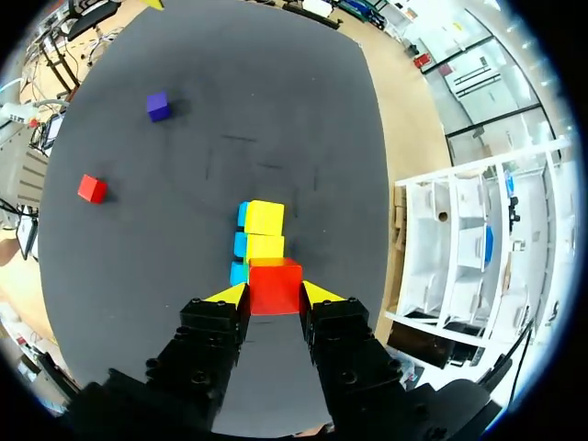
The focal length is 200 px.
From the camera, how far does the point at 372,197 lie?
341 mm

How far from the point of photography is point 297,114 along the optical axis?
30.0 centimetres

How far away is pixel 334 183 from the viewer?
0.31 metres

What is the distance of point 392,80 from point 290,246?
98.99 inches

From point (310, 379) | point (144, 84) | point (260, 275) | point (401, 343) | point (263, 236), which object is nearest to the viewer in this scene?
point (260, 275)

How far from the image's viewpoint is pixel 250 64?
277mm

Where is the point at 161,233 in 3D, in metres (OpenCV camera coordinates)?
(-0.156, 0.026, 0.217)

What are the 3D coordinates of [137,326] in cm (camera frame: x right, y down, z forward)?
(-20.9, 16.4, 18.7)

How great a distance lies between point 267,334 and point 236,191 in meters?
0.22

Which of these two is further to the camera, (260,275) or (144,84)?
(144,84)

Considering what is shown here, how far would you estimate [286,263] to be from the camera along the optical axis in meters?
0.12

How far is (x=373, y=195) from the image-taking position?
1.122ft

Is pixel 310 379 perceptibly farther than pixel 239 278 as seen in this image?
Yes

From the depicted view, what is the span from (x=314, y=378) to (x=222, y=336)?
1.164 ft

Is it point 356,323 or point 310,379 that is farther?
point 310,379

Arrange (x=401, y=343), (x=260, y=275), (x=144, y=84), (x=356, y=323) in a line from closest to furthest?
(x=356, y=323)
(x=260, y=275)
(x=144, y=84)
(x=401, y=343)

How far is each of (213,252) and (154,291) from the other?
4.11 inches

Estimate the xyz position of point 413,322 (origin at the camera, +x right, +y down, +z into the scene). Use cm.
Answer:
(99.7, 82.2, 103.6)

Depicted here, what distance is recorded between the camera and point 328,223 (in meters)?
0.30

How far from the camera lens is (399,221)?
1317 millimetres

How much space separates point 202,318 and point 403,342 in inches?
73.19

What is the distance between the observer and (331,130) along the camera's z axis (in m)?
0.32

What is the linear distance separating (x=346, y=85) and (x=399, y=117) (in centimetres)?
173.4
